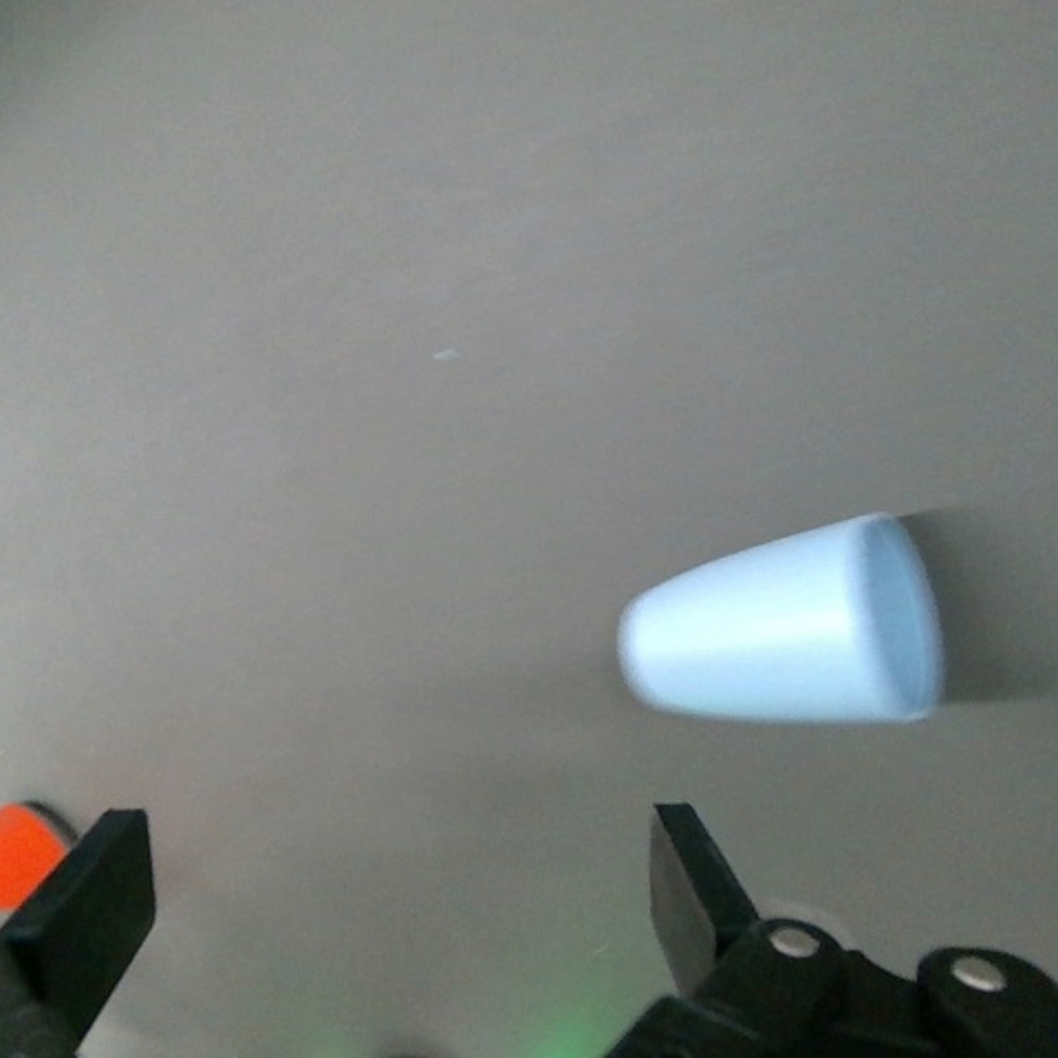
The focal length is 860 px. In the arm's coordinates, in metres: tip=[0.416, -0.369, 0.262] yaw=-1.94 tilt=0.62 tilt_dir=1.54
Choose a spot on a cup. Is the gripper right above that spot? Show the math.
Cup: pixel (785, 624)
Where the gripper would land: (745, 558)
Offset right in the picture ≈ 0.024 m
Offset up in the picture ≈ -0.014 m
Picture right, in the arm's axes = (cos(yaw), sin(yaw)) = (cos(-1.94), sin(-1.94)) = (-0.361, -0.933)
Picture up, in the arm's axes = (-sin(yaw), cos(yaw)) = (0.933, -0.361)
Move = offset right * picture right + offset up * picture up = 0.024 * (-0.361, -0.933) + (-0.014) * (0.933, -0.361) = (-0.022, -0.017) m
Goal = tip + move = (0.416, -0.369) + (-0.022, -0.017) = (0.394, -0.386) m
Length of the move = sqrt((-0.022)^2 + (-0.017)^2) = 0.028 m
Lined up (within 0.02 m)? 0.028 >= 0.02, so no
